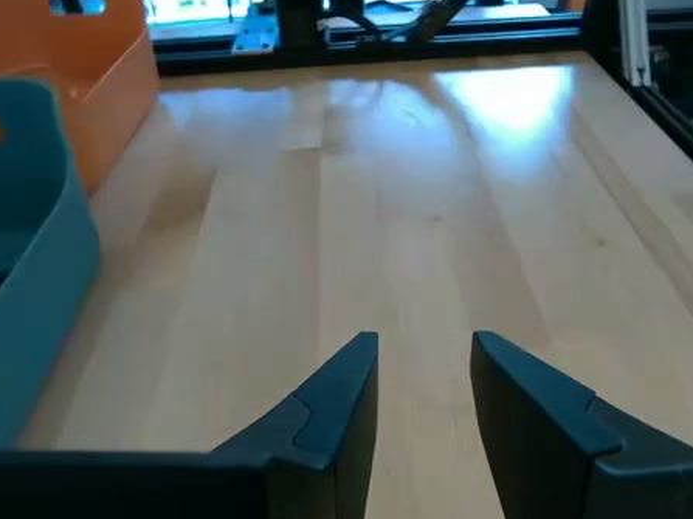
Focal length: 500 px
viewer distance to pixel (211, 383) (millimeters) = 294
pixel (599, 443) distance from viewpoint (millimeters) = 59
camera range to pixel (81, 78) (millimeters) = 591
farther from lens, pixel (427, 47) or pixel (296, 293) = pixel (427, 47)
pixel (73, 338) depth (from camera) (millimeters) = 327
depth of pixel (501, 211) (millimeters) = 388
Euclidean distance pixel (81, 78) to pixel (73, 338) (millimeters) = 391
